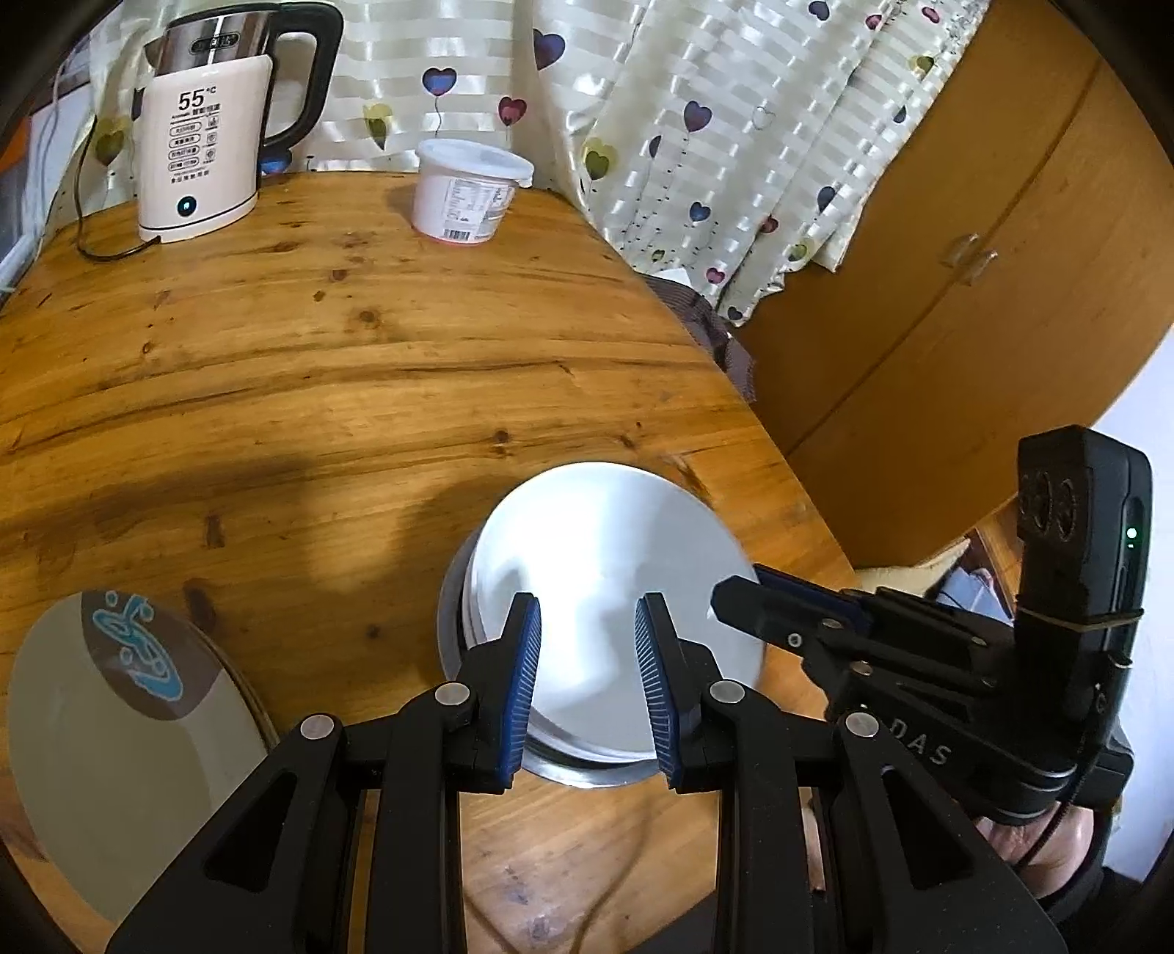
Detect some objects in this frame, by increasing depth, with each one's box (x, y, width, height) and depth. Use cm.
1. gray plate: [437, 531, 221, 258]; 13.5 cm
2. white plastic tub: [412, 139, 121, 106]; 32.4 cm
3. dark brown cloth: [643, 276, 112, 127]; 81.9 cm

